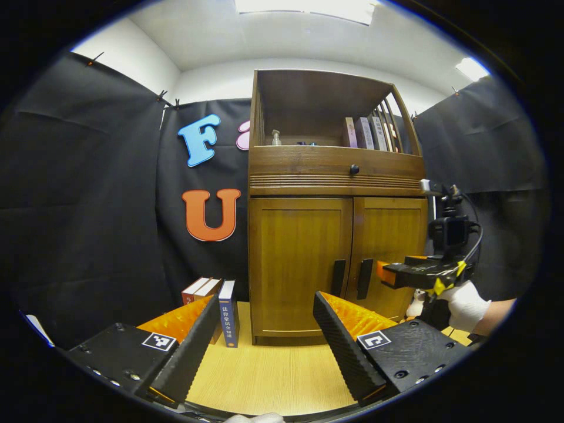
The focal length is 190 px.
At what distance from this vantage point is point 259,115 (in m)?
0.57

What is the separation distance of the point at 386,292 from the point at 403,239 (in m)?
0.19

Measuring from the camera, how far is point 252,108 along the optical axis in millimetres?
470

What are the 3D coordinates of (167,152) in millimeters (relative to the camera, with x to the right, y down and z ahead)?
(-590, -353, 800)

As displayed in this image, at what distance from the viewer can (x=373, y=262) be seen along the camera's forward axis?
0.46 m

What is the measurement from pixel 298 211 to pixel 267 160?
0.16 metres

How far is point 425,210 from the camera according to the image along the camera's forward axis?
1.451 feet

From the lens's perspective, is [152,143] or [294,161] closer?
[294,161]

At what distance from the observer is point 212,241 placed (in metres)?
0.87

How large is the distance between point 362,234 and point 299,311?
29.8cm

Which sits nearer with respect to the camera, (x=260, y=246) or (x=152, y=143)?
(x=260, y=246)

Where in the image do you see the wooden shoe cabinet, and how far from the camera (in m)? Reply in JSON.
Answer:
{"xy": [334, 176], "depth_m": 0.453}

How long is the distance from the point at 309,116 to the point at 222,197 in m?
0.62

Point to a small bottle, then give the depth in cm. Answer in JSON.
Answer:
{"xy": [276, 138], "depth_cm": 75.8}

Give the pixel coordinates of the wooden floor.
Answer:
(272, 370)

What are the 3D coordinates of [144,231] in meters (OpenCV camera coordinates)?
(-0.605, 0.100, 0.664)

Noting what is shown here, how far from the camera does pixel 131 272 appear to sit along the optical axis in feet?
1.84

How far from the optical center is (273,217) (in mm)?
448

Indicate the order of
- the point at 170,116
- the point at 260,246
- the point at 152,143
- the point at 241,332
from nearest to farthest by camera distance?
1. the point at 260,246
2. the point at 241,332
3. the point at 152,143
4. the point at 170,116

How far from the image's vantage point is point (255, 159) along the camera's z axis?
45.1 centimetres
